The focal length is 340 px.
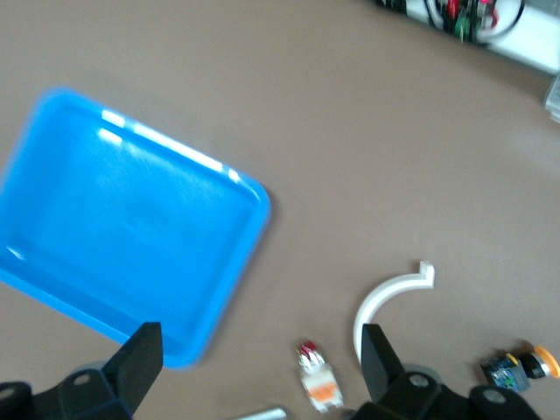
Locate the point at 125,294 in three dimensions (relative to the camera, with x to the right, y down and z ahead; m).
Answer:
(-0.215, 0.110, 0.461)

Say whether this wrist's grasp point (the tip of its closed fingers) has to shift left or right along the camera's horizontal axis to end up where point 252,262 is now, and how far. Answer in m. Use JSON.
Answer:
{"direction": "left", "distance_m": 0.030}

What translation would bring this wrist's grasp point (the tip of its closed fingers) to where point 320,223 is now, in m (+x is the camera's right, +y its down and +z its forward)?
(0.061, -0.049, 0.288)

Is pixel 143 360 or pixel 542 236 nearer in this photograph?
pixel 143 360

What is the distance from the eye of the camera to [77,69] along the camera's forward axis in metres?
0.462

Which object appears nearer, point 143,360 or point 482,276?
point 143,360

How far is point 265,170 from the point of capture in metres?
0.454

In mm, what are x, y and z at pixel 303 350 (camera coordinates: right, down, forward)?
(26, 175, 433)

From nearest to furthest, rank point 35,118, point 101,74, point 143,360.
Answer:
point 143,360 < point 35,118 < point 101,74

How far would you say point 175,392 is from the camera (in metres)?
0.461

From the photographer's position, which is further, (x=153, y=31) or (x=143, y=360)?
(x=153, y=31)

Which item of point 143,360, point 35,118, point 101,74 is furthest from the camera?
point 101,74

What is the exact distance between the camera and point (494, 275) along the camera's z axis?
443 mm

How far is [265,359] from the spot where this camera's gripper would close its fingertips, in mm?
321

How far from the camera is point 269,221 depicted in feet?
1.489

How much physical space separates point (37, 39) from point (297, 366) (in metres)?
0.571

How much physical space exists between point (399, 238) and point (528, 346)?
0.219m

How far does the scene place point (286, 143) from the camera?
1.485 feet

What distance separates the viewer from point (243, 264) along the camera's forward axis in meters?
0.455

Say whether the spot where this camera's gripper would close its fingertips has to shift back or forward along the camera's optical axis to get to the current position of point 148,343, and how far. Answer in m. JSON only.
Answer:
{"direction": "back", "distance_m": 0.029}

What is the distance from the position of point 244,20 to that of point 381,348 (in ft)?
1.507

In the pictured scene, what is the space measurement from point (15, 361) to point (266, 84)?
517 mm

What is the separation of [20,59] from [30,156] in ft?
0.466

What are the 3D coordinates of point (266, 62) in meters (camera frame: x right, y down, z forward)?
(-0.022, -0.203, 0.452)

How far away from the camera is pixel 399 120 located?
0.446 metres

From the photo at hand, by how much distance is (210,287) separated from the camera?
17.92 inches

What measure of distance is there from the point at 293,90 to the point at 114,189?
0.277m
